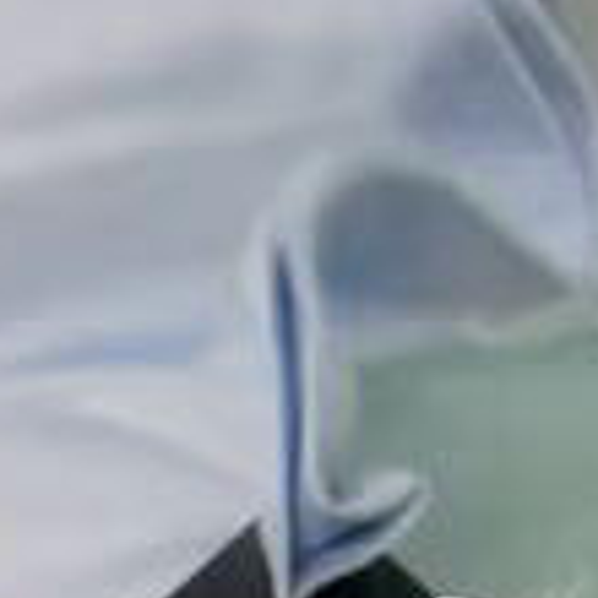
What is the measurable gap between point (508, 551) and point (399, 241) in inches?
2.36

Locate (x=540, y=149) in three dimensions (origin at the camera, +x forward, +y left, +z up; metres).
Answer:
(0.189, -0.037, 0.023)

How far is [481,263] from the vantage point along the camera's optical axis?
7.91 inches

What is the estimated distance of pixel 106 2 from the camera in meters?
0.224

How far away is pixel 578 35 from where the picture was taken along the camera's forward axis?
0.179 meters

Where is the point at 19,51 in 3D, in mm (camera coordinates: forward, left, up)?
(241, 54, 48)

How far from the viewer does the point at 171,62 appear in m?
0.222

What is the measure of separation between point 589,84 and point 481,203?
1.03 inches

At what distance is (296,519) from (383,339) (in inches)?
1.68

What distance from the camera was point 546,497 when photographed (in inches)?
8.40

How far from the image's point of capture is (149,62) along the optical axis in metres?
0.224

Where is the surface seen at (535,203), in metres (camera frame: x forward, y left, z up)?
(0.192, -0.036, 0.015)

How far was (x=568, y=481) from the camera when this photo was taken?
0.210 metres

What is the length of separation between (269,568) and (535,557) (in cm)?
7.1

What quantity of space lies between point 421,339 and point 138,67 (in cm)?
7.1

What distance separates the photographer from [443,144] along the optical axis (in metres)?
0.197

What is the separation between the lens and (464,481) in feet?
0.728
